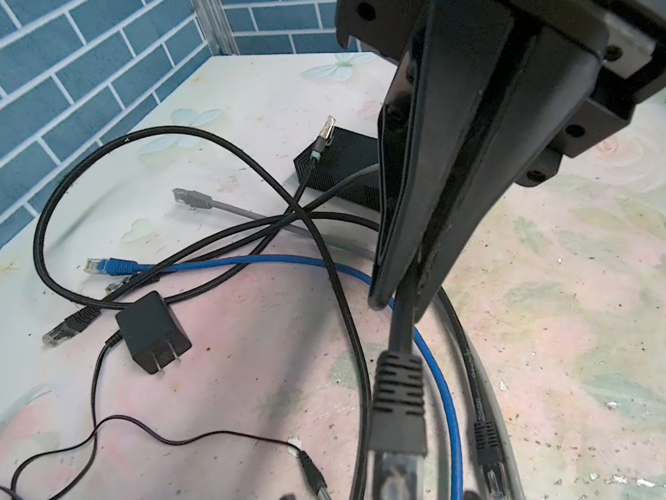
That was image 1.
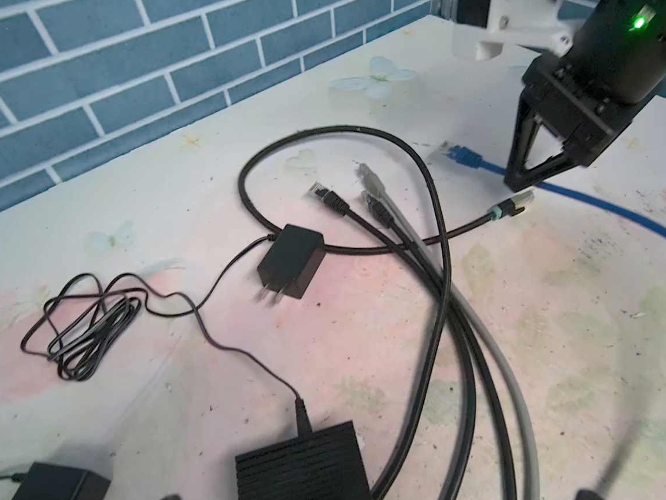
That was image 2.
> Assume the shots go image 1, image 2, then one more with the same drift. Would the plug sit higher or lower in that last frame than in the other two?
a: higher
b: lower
a
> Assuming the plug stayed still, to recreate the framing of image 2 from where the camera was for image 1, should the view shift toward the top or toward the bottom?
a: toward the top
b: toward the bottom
b
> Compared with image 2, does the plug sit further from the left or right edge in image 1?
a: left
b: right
b
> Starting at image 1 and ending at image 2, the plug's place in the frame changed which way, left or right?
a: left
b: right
b
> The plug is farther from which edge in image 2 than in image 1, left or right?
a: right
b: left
b
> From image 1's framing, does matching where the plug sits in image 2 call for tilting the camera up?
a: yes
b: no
b
